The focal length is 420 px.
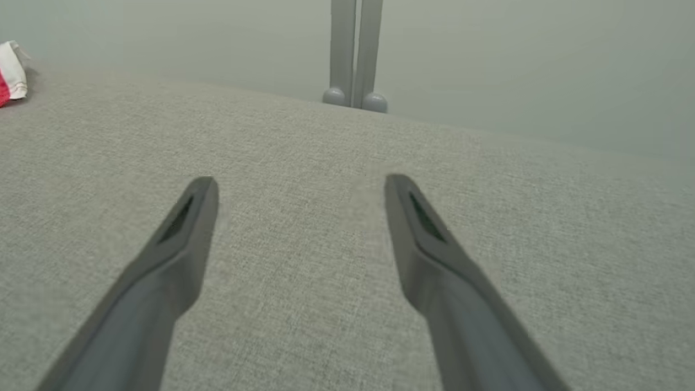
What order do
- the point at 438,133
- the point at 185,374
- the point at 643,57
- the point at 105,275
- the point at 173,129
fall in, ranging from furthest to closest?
the point at 643,57 > the point at 438,133 > the point at 173,129 > the point at 105,275 > the point at 185,374

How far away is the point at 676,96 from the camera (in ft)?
1.932

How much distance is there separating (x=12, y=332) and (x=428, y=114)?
618mm

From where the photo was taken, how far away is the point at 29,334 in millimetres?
177

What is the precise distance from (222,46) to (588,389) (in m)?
0.699

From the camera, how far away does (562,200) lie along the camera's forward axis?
283 millimetres

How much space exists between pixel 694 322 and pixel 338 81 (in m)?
0.570

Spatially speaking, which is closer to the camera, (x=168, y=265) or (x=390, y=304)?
(x=168, y=265)

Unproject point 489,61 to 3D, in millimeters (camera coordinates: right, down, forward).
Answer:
(203, -194, 617)

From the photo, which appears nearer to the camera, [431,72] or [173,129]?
[173,129]

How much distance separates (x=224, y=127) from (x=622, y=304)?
275 millimetres

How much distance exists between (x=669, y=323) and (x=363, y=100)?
0.554 m

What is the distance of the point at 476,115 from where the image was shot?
2.203ft

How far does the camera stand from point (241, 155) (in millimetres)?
294

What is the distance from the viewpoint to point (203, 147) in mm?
299

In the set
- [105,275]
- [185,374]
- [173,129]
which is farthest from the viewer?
[173,129]

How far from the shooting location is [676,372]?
0.639ft

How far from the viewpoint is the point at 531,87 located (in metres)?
0.626

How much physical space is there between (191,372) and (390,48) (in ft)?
1.876

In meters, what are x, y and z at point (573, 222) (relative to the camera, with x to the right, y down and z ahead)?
(0.130, 0.015, 0.266)

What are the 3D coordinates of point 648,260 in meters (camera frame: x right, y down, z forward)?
(0.158, 0.034, 0.246)

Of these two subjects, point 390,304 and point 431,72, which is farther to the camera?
point 431,72

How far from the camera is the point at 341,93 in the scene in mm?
708
